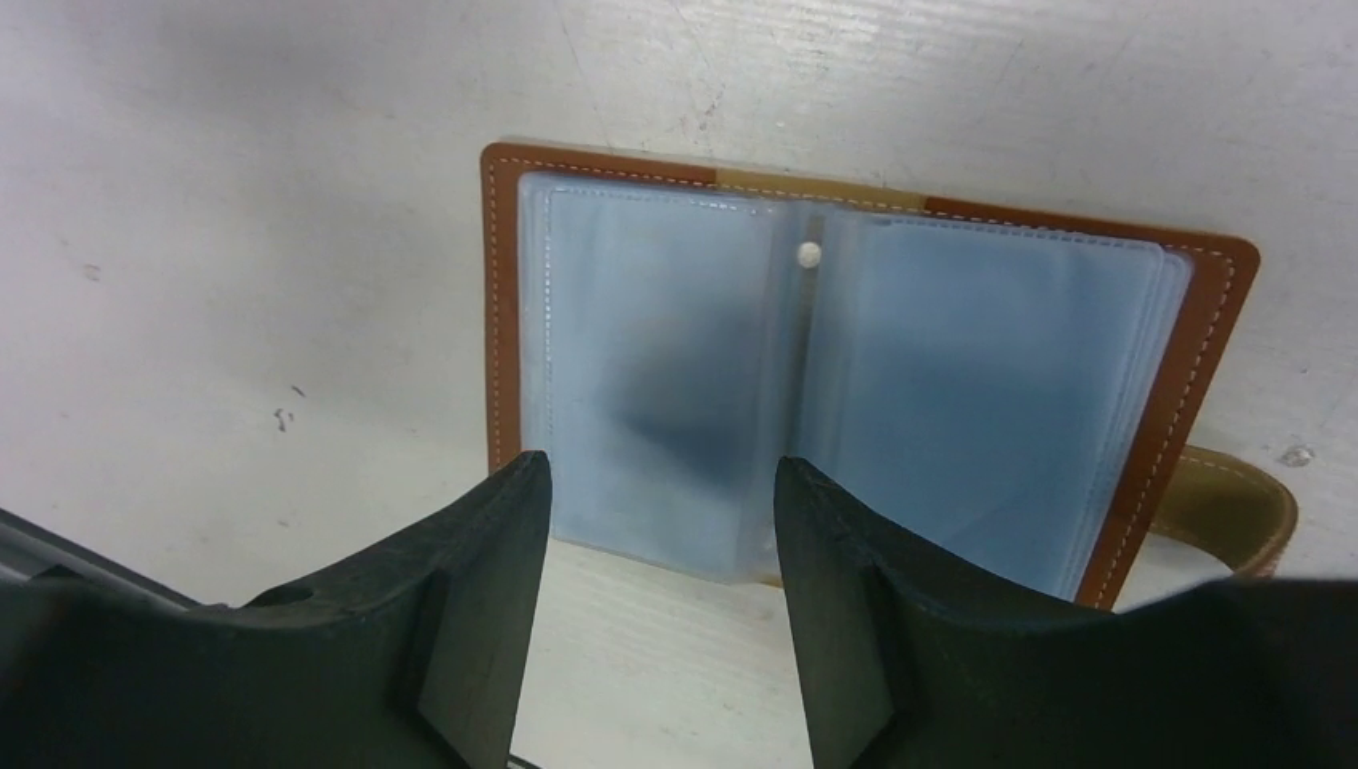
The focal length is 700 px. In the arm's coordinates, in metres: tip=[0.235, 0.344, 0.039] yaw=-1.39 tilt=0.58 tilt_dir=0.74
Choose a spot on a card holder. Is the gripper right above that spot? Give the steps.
Card holder: at (992, 399)
Where the gripper would land: (688, 430)
Error right in the image ≈ 0.064 m
Error up in the image ≈ 0.017 m
Image right, in the arm's axes = (cos(yaw), sin(yaw)) = (cos(-1.39), sin(-1.39)) = (0.180, -0.984)
Image up, in the arm's axes = (-sin(yaw), cos(yaw)) = (0.984, 0.180)
Move = error right · image right + error up · image up = 0.064 · (0.180, -0.984) + 0.017 · (0.984, 0.180) = (0.028, -0.060) m
Goal = tip + move = (0.235, 0.344) + (0.028, -0.060) = (0.263, 0.284) m
Distance to move = √(0.028² + (-0.060)²) = 0.066 m
Lined up (within 0.02 m)? 0.066 ≥ 0.02, so no
